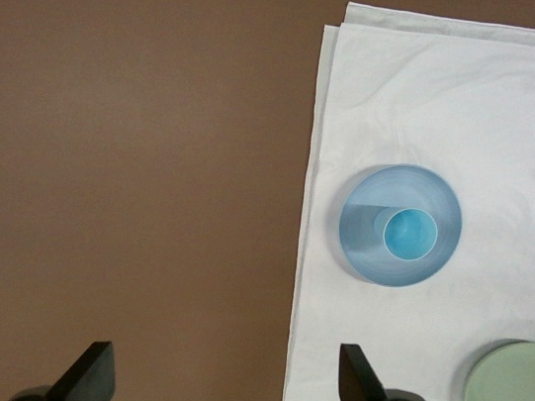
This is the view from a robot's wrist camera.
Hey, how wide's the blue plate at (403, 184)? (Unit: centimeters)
19.9 centimetres.
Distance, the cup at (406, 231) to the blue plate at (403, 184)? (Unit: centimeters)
8.1 centimetres.
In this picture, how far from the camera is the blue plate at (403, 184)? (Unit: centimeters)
61.4 centimetres.
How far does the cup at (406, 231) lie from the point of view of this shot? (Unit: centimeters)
58.2 centimetres.
